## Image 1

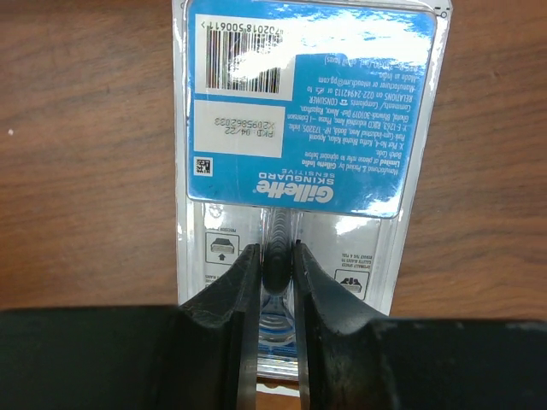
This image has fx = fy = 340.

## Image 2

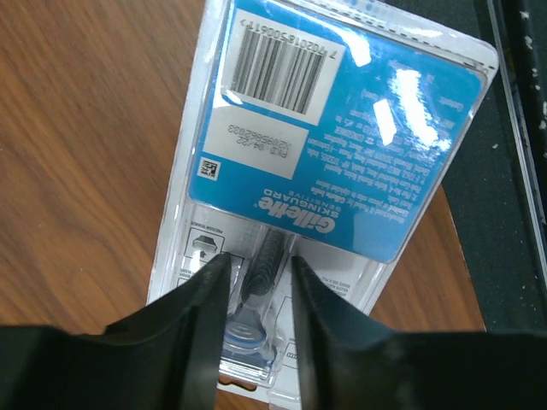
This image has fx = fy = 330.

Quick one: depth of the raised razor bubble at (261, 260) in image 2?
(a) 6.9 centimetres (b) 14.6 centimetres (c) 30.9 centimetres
(b)

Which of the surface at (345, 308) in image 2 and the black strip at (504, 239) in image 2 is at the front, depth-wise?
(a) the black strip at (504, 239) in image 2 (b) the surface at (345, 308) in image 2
(b)

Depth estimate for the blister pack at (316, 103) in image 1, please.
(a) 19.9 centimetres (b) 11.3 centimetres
(b)

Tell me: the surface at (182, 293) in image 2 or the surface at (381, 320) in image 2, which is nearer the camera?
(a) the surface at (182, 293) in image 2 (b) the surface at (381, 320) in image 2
(a)

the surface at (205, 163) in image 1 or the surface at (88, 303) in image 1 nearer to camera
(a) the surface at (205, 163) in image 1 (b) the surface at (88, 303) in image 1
(a)

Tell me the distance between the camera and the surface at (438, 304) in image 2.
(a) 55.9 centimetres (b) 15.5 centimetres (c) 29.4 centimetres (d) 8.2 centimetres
(b)

